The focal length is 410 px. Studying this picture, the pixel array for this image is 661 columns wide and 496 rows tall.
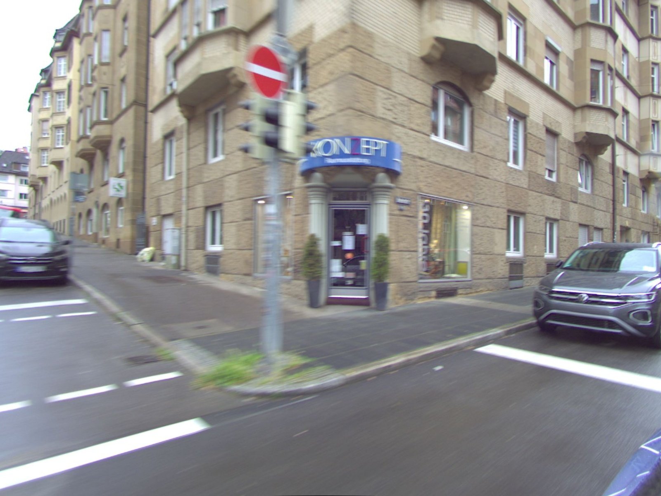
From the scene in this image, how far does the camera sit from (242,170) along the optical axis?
38.2ft

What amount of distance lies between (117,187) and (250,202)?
12.5 metres

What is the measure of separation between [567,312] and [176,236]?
41.4 feet

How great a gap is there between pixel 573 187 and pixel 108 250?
22340mm

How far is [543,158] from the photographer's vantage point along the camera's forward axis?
14445 mm

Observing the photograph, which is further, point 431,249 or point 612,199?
point 612,199

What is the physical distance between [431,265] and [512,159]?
16.7 feet

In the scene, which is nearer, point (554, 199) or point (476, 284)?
point (476, 284)

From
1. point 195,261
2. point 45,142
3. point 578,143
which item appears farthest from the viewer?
point 45,142

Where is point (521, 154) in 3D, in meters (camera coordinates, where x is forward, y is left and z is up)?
(13.84, -6.41, 3.02)

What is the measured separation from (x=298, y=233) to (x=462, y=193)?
15.3 ft

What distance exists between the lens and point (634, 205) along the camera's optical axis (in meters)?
22.1

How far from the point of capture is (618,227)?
65.5ft

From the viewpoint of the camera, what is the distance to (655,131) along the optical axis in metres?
23.3

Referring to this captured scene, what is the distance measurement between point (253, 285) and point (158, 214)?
8.09 metres

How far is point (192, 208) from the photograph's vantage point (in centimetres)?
1428

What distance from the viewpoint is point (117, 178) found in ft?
66.5

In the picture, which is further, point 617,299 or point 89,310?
point 89,310

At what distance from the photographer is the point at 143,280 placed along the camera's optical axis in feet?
37.3

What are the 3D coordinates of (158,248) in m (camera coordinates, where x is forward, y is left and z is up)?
(16.90, 7.15, -0.02)

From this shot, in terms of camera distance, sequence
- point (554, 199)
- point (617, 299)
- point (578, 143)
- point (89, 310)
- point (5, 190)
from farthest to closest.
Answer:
point (5, 190)
point (578, 143)
point (554, 199)
point (89, 310)
point (617, 299)

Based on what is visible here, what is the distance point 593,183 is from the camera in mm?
18442

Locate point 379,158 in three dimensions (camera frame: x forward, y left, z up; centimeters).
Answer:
(823, -98, 173)
